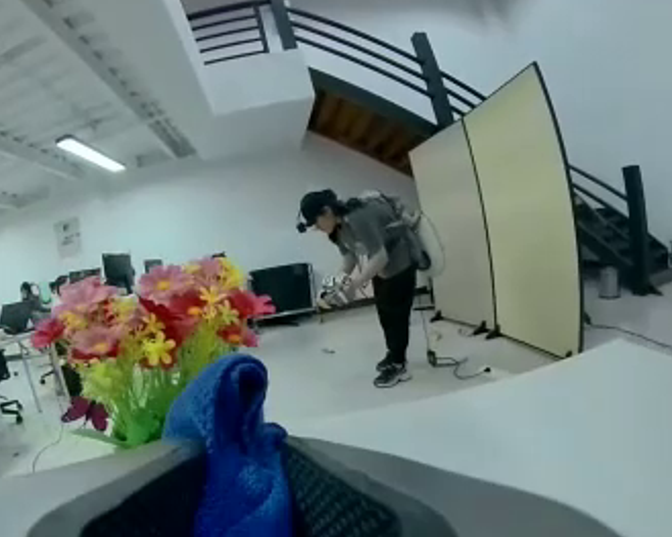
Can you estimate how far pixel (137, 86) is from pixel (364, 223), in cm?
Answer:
261
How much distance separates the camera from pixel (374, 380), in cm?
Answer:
202
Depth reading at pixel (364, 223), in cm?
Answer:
185
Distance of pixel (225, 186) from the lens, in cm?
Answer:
408
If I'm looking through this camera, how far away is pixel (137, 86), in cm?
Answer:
238
